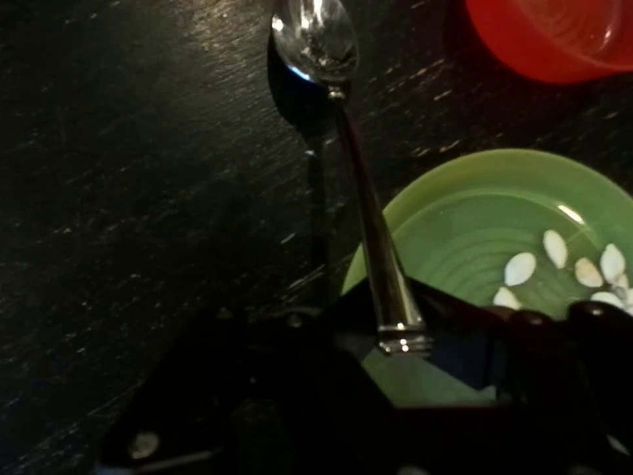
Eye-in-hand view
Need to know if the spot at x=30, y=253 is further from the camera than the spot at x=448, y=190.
no
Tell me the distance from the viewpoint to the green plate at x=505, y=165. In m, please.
0.241 m
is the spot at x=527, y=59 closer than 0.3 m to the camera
yes
